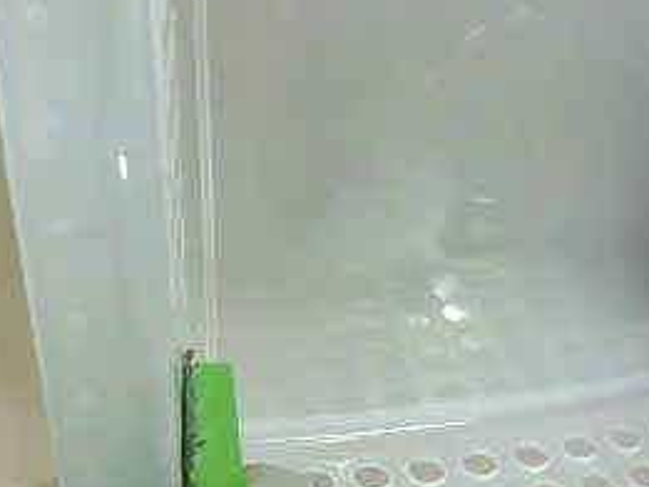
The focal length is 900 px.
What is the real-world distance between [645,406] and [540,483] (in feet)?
0.14

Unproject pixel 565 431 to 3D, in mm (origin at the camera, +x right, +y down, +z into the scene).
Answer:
(66, 51, 235)

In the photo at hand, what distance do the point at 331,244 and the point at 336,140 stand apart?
1.05 inches

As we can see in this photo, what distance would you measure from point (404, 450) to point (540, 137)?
0.284 ft

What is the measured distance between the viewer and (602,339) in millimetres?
238

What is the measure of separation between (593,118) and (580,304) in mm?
53

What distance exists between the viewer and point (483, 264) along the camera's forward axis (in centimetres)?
22.0

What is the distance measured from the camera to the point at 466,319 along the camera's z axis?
0.747 ft

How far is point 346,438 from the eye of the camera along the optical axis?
0.773ft

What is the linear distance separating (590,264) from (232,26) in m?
0.11

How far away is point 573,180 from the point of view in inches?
8.34

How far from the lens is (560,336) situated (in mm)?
235

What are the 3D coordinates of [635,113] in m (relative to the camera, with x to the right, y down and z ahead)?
(0.075, -0.029, 0.206)

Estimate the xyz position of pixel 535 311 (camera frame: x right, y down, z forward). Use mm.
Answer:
(55, 18, 230)

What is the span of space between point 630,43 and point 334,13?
7.0cm

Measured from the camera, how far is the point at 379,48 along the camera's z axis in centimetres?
18.6

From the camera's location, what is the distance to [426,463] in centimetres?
22.9

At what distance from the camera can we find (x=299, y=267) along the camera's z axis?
21.2 cm
